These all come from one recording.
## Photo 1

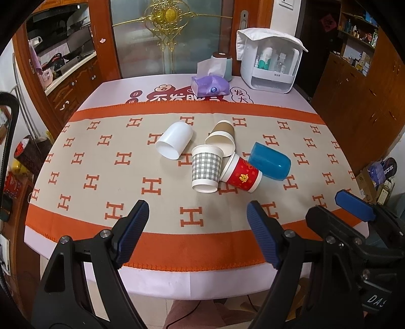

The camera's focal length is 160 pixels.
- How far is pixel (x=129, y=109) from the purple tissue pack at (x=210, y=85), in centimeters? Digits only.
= 33.1
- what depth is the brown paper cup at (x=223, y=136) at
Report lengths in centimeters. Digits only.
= 36.7
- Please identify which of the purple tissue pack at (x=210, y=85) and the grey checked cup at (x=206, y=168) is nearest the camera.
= grey checked cup
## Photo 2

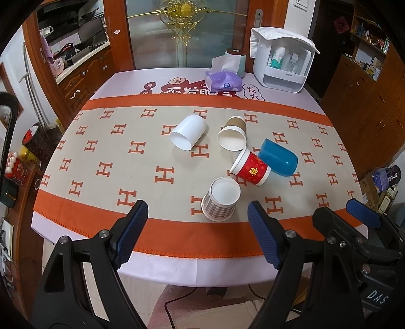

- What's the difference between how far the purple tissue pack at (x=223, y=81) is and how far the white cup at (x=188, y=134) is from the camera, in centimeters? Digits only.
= 18.3
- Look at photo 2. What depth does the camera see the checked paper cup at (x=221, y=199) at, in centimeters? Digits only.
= 26.0
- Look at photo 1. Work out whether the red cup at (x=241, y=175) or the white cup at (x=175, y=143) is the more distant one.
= white cup
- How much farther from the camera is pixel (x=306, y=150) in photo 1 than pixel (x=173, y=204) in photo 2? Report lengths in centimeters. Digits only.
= 10.7
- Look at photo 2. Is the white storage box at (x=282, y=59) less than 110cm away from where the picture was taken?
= Yes
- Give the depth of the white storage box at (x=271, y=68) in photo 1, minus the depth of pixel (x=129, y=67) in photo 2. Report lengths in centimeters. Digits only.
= -14.8
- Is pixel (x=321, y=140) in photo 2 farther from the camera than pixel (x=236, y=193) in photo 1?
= Yes
